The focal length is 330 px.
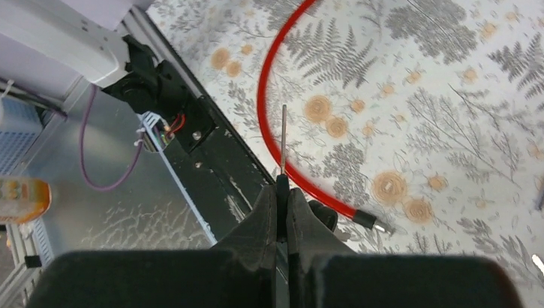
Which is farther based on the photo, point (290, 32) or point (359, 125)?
point (290, 32)

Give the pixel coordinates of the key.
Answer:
(283, 137)

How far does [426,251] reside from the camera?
354 mm

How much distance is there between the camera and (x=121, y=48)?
0.45 m

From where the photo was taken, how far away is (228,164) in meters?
0.51

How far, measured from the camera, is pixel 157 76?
20.34 inches

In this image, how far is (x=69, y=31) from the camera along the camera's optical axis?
38.2 centimetres

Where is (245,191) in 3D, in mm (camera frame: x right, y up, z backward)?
(-38, -55, -485)

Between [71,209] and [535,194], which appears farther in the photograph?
[71,209]

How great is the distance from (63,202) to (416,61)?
28.56 inches

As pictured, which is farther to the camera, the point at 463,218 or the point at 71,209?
the point at 71,209

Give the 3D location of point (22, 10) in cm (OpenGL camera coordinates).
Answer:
(-25.6, 14.8, -34.1)

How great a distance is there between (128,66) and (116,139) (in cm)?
24.6

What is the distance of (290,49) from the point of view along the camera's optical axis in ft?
1.63

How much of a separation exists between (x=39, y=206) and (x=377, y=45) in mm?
728

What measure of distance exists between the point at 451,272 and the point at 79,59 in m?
0.47

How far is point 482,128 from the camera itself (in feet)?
1.15

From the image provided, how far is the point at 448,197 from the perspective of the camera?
354mm
